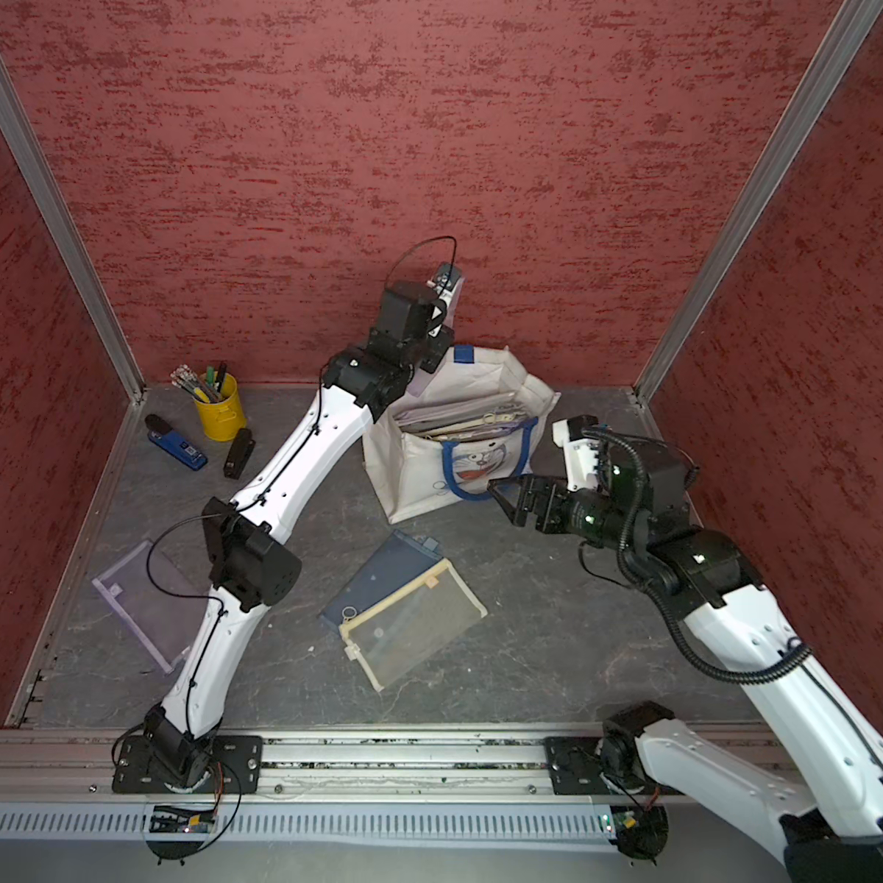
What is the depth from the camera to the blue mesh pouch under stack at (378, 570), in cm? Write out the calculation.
True span: about 22.7 cm
Edges: (324, 603), (433, 537)
Span in pixels = sqrt((433 - 324)^2 + (603 - 537)^2) = 127 px
Focal length: about 530 px
Depth = focal length * true span / span in pixels = 530 * 22.7 / 127 = 94.7 cm
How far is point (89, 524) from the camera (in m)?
1.06
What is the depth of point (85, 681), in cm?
82.8
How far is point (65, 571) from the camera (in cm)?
99.6
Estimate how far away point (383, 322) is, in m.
0.63
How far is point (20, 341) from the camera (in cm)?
86.6
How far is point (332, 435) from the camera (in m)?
0.59
